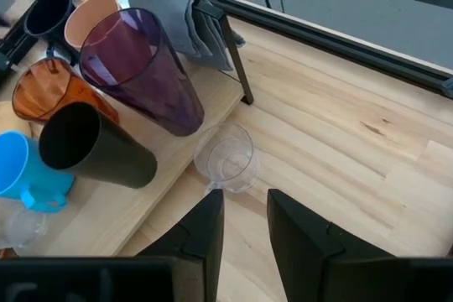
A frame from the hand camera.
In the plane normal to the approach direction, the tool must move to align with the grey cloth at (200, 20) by 3.6 cm to the left and 8.8 cm up.
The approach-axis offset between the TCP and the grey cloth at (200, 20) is 23.0 cm.
